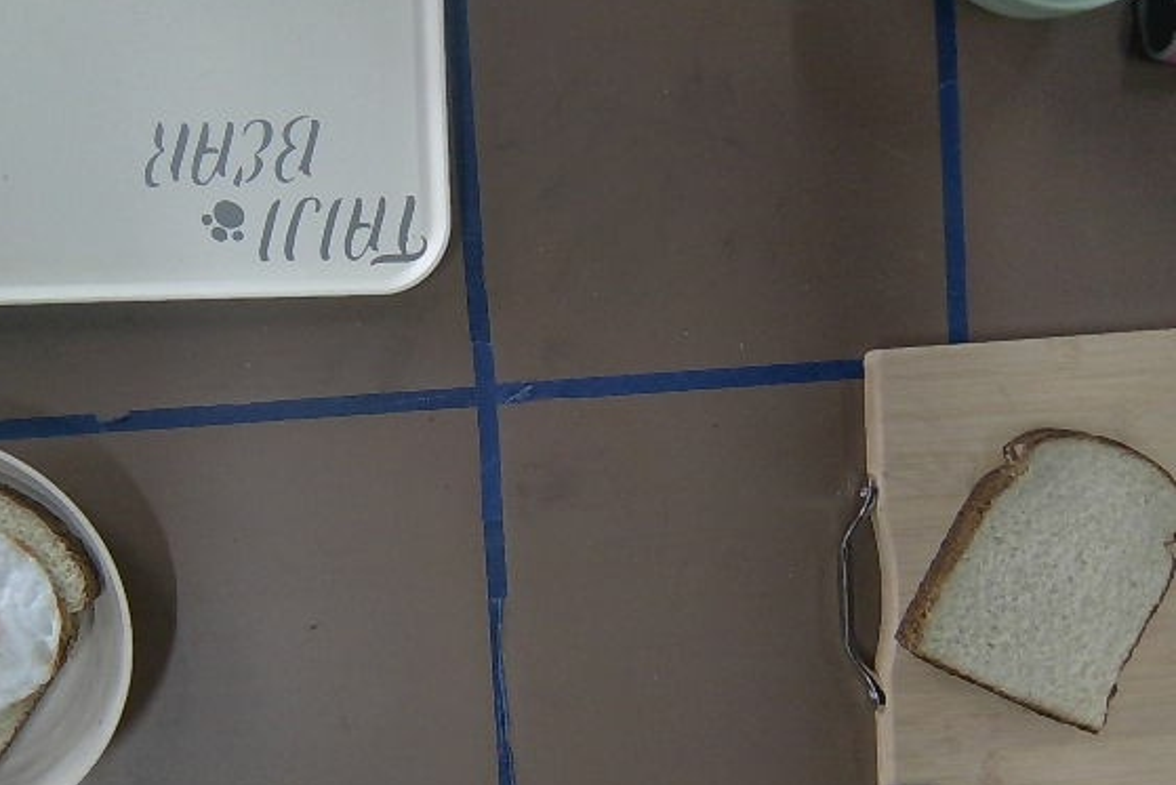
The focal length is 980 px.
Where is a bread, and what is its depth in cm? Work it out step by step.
Position in the image: (1042, 588)
Opposite edges: (994, 690), (1110, 440)
Apparent size = √((1110 - 994)² + (690 - 440)²) = 276 px
Real size ≈ 13.1 cm
Depth = focal length · real size / apparent size = 980 · 13.1 / 276 = 46.5 cm
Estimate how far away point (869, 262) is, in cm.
48.0
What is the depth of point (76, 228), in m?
0.47
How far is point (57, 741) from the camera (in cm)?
47.6
